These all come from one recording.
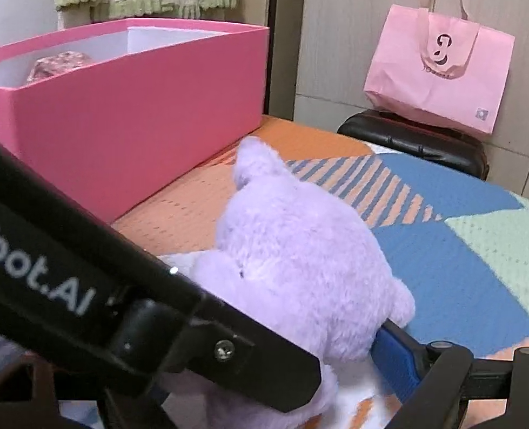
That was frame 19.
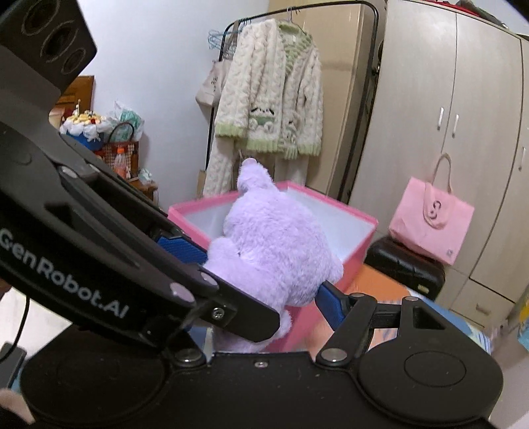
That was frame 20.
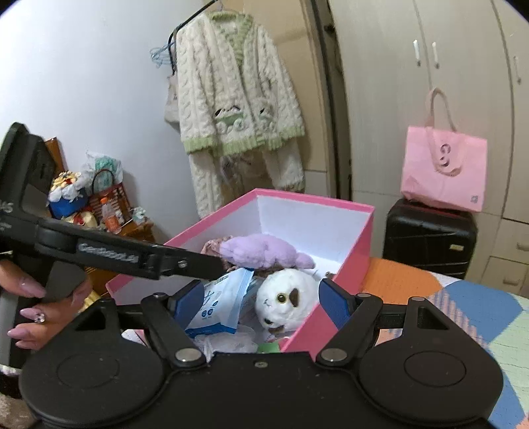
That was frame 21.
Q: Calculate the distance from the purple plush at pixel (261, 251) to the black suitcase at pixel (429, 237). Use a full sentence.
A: The straight-line distance between the purple plush at pixel (261, 251) and the black suitcase at pixel (429, 237) is 69.0 cm.
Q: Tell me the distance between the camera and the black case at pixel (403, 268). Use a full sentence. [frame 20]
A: Looking through the camera, the black case at pixel (403, 268) is about 81.3 cm away.
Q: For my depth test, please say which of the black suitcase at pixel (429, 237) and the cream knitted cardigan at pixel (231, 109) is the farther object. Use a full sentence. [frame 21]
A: Comparing the black suitcase at pixel (429, 237) with the cream knitted cardigan at pixel (231, 109), the object at greater depth is the cream knitted cardigan.
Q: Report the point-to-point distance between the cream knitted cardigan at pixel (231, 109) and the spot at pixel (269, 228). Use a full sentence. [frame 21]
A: The 3D distance between the cream knitted cardigan at pixel (231, 109) and the spot at pixel (269, 228) comes to 64.1 cm.
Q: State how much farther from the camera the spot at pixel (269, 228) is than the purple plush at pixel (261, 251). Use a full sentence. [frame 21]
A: With the purple plush at pixel (261, 251) set to zero depth, the spot at pixel (269, 228) sits at 16.4 cm.
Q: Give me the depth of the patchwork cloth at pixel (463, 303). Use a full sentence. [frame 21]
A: The z-distance from the camera to the patchwork cloth at pixel (463, 303) is 25.0 cm.
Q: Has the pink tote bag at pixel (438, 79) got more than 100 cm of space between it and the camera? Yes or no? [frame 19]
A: no
